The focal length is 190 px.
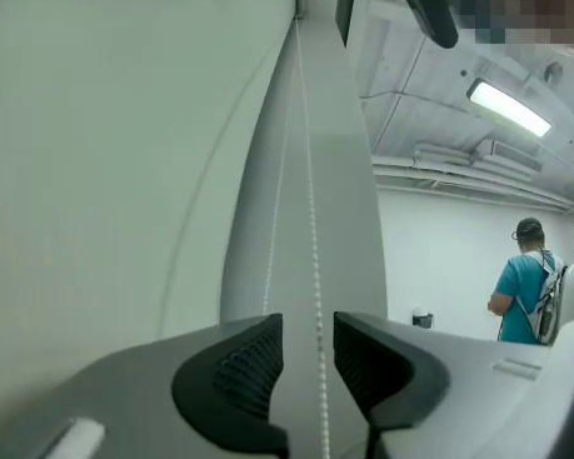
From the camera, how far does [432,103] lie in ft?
4.06

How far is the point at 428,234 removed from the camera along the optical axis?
6.039 ft

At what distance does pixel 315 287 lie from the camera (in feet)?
0.78

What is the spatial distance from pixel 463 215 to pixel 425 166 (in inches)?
40.89

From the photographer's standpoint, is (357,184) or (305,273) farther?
(357,184)

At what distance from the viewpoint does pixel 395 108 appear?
1.41 metres

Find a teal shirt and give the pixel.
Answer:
[525, 298]

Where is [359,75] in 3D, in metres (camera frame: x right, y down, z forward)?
(0.562, -1.267, 1.204)

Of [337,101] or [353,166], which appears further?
[337,101]

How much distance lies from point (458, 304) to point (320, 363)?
2.37m

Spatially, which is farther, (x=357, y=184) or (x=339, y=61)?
(x=339, y=61)

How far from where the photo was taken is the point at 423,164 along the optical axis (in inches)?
61.81

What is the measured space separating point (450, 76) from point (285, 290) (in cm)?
203.3

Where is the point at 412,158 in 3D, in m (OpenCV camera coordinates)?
(1.233, -0.717, 1.562)

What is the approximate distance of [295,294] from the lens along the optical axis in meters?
0.24

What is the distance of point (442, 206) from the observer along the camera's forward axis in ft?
6.35

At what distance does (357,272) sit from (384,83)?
1.77m

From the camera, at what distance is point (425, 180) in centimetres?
187.0
